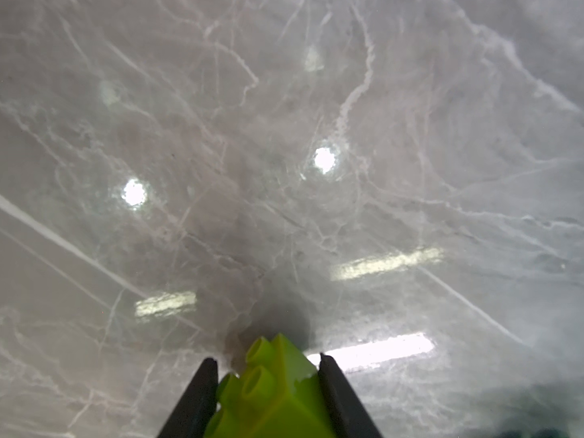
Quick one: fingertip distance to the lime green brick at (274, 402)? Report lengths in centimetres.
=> I estimate 2.3 centimetres.
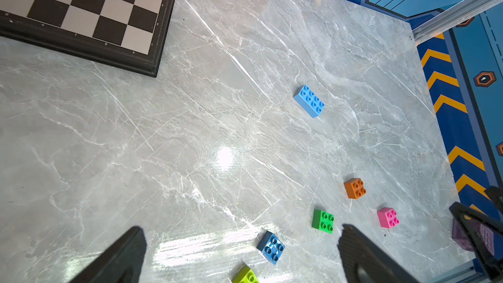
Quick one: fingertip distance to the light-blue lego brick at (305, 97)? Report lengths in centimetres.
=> I estimate 37.5 centimetres.
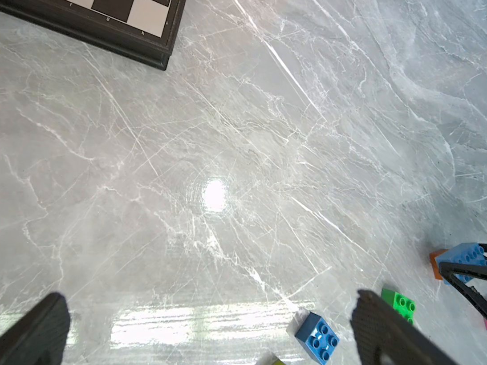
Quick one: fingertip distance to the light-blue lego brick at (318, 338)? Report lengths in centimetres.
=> I estimate 28.5 centimetres.
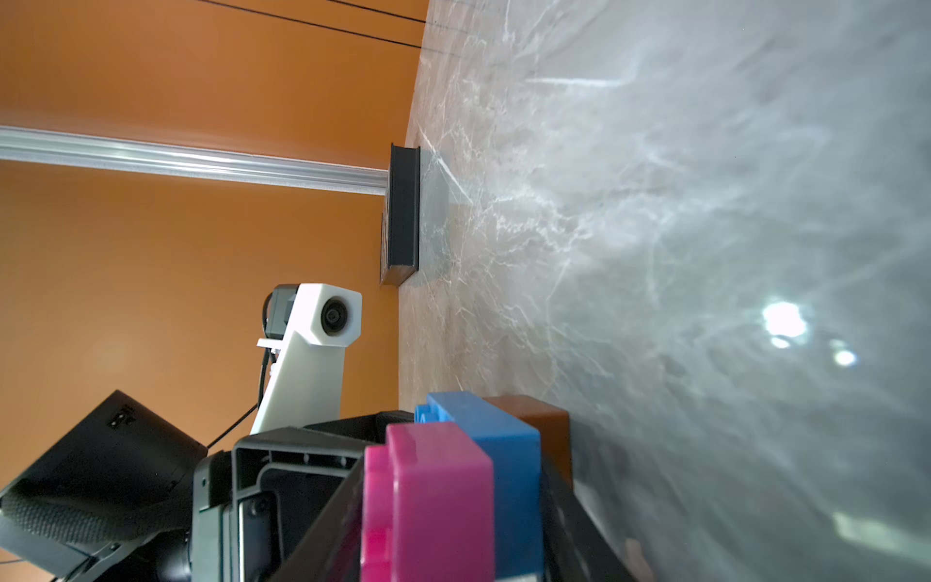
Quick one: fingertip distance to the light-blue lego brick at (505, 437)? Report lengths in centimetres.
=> I estimate 2.3 centimetres.
